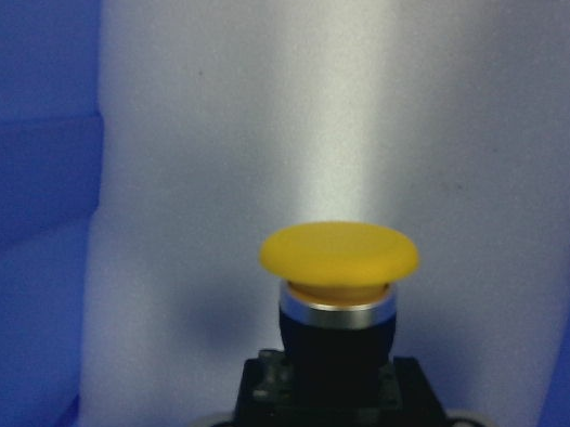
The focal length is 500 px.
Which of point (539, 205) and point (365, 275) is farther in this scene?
point (539, 205)

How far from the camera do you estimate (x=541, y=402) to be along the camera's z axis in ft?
0.620

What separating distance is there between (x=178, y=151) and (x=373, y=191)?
0.227ft

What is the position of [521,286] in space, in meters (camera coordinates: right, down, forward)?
(0.085, 0.026, 0.180)

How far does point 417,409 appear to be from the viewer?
125 millimetres

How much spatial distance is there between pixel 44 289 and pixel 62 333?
24mm

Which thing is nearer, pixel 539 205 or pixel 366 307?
pixel 366 307

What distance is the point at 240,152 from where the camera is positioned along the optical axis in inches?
6.87

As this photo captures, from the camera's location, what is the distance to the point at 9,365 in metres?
0.142

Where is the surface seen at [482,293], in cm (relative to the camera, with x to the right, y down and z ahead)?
(7.1, 2.9, 18.1)

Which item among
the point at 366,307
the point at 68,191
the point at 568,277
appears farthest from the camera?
the point at 568,277

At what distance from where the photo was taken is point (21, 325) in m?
0.145

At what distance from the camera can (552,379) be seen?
0.186 metres

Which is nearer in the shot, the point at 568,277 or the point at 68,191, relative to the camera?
the point at 68,191

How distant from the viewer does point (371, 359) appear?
129 mm

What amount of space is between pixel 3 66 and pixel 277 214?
94mm

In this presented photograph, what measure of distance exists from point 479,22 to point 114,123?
127 millimetres

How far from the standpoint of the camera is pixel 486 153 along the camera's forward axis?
0.561ft

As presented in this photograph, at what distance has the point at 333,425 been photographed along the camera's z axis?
121 millimetres

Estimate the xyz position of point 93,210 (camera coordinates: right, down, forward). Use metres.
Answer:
(-0.067, -0.001, 0.178)

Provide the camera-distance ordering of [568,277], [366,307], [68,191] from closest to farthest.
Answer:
[366,307] → [68,191] → [568,277]

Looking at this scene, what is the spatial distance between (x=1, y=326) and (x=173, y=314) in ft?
0.206

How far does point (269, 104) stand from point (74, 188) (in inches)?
2.69
